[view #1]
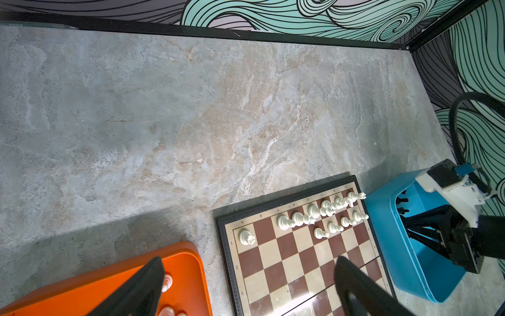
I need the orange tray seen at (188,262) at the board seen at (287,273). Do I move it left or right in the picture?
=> Right.
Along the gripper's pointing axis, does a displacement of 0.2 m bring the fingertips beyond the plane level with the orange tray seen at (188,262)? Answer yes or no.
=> Yes.
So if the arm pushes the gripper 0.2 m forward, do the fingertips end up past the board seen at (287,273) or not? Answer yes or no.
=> Yes.
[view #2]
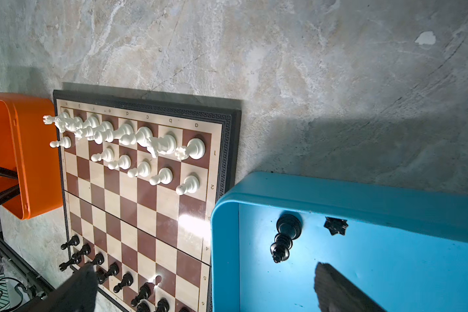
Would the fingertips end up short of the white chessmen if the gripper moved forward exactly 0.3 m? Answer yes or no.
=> No.
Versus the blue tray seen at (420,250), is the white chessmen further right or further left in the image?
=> Left.
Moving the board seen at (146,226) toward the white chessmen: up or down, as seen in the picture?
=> Up.
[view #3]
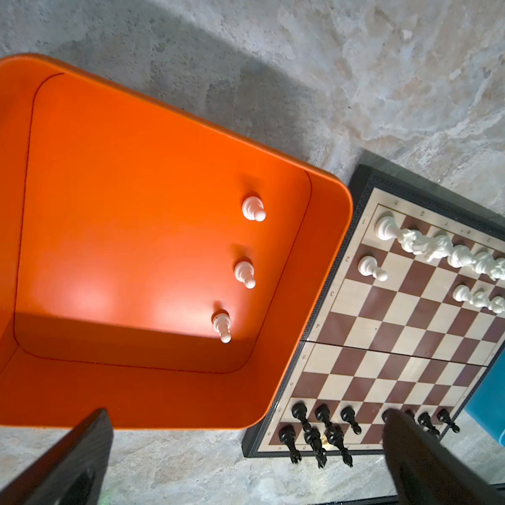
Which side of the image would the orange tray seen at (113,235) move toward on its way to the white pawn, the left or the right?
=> Right.
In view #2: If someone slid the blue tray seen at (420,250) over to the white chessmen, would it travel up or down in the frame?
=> Up.
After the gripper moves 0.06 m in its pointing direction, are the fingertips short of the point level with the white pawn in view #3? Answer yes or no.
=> Yes.
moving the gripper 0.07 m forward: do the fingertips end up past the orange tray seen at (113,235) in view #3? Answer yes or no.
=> No.
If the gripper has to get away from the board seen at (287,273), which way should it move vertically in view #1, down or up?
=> Up.
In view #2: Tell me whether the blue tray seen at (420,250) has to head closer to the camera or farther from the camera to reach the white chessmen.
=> Farther.
